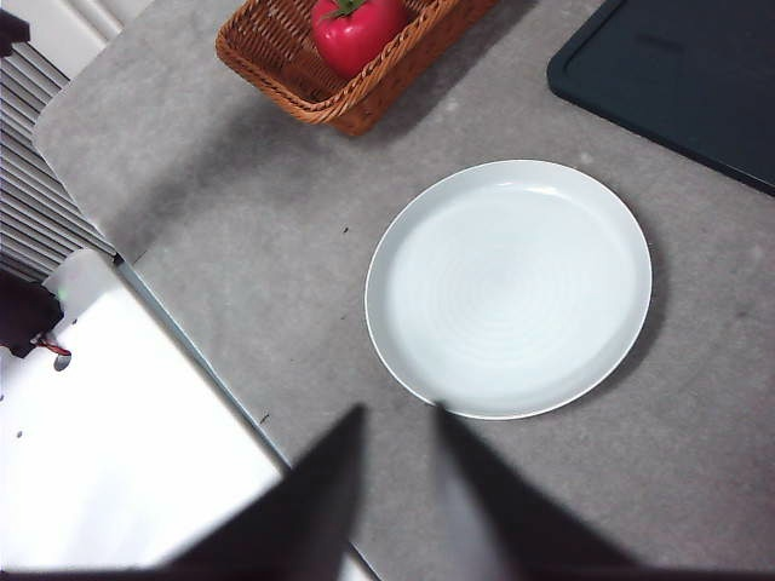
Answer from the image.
[INFO] end effector tip to the tomato distance: 15.6in
[INFO] the plate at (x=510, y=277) offset left or right of the fingertips: right by 3.0in
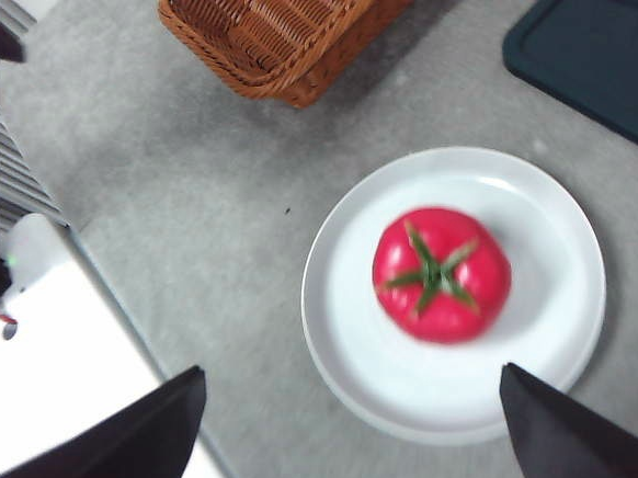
[INFO] end effector tip to the dark tray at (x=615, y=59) distance: 12.5in
[INFO] the tomato offset left or right of the fingertips: right by 1.9in
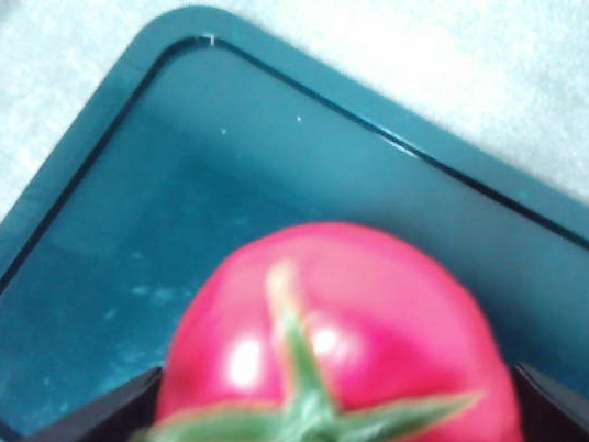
[INFO] end effector tip to the dark tray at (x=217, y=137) distance: 3.5in
